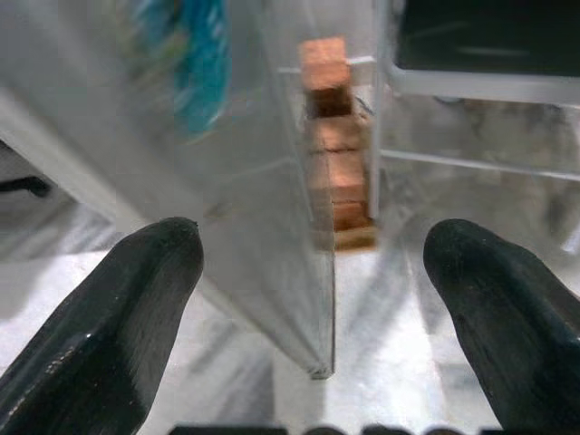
Distance of the spot at pixel (189, 415) from camera < 900mm? Reply YES or NO. YES
What's the camera's distance to the spot at pixel (543, 231)? A rough figure will do. ~811mm
depth of the spot at pixel (197, 406)
A rough figure will do. ~748mm
what's the real distance the spot at pixel (366, 394) to the spot at pixel (491, 162)
A rough figure will do. ~506mm
Compared to the spot at pixel (491, 162), how much farther from the lens is the spot at pixel (526, 177)? A rough figure will do. ~163mm
